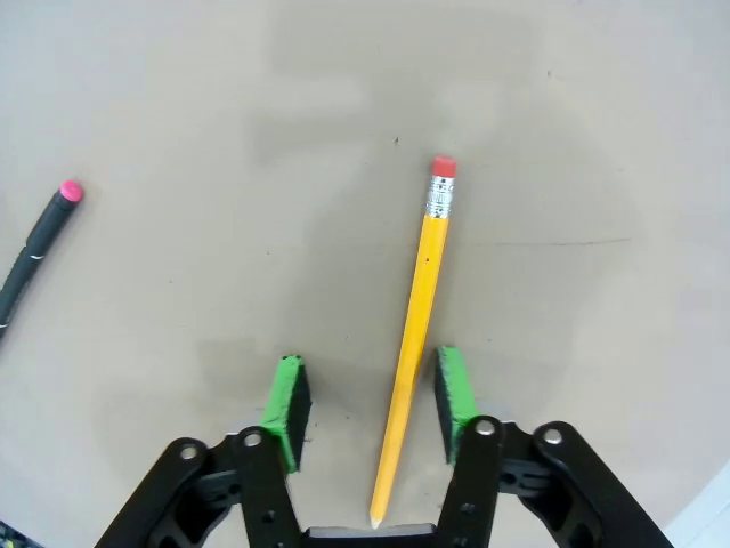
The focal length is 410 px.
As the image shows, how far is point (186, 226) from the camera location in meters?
0.125

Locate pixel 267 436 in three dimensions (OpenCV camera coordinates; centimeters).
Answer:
(-2.5, 3.9, 10.0)

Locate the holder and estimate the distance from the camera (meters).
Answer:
[40, 246], 0.118 meters

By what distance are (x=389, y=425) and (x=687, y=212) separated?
14.5 centimetres

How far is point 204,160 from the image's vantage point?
0.380 ft

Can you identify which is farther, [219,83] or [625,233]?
[625,233]

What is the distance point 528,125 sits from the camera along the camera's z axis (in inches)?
4.41

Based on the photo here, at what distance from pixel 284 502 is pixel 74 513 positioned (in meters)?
0.258

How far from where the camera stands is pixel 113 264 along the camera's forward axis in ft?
0.426

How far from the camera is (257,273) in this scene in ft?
0.434

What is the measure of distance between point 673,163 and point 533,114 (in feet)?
0.200

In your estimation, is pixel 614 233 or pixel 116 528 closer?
pixel 116 528

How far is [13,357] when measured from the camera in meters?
0.150

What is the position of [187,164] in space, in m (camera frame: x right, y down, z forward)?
(-0.055, -0.037, 0.116)

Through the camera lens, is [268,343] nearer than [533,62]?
No

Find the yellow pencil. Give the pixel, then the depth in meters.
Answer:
[418,330], 0.137 meters

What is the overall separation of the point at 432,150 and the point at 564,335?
0.086 m

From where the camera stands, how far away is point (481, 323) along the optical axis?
14.1 cm

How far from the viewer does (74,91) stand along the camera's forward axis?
103 mm
